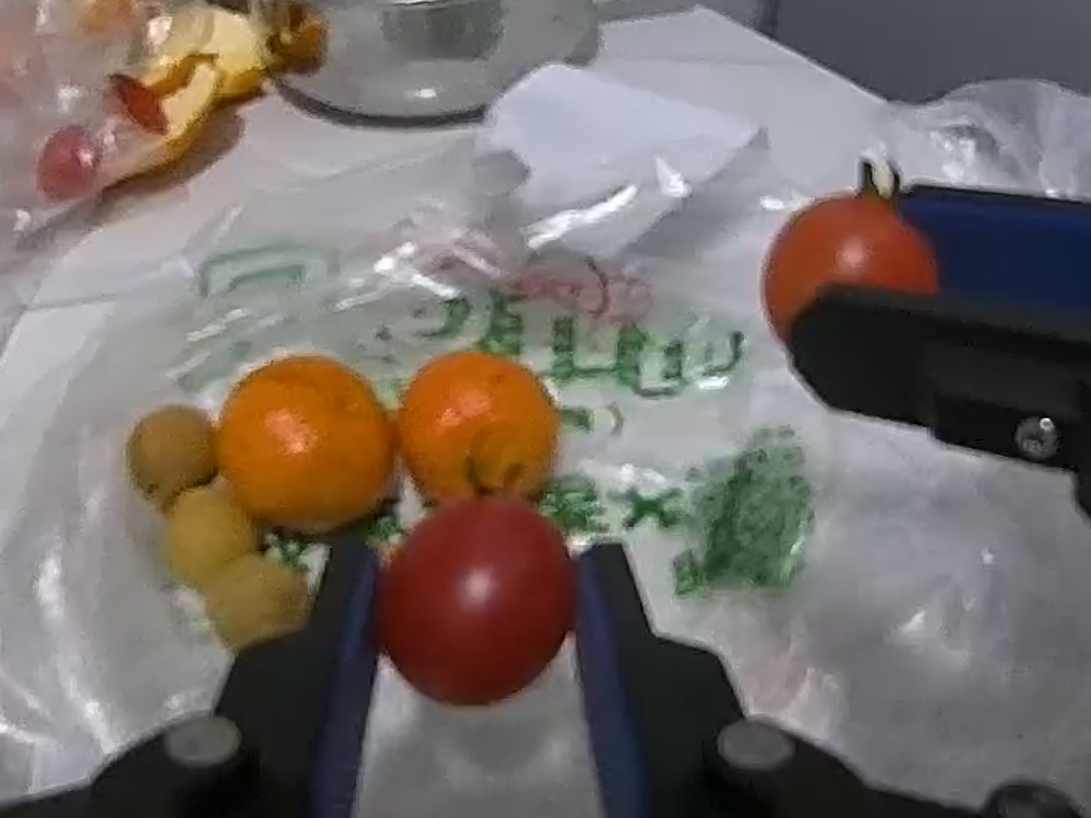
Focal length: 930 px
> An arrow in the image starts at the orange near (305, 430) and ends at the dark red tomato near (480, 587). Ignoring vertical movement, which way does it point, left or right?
right
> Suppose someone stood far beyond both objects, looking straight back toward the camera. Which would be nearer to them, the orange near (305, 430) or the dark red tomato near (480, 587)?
the orange
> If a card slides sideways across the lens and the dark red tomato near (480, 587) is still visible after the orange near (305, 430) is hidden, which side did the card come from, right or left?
left
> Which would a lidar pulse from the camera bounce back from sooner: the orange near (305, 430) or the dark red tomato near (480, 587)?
the dark red tomato
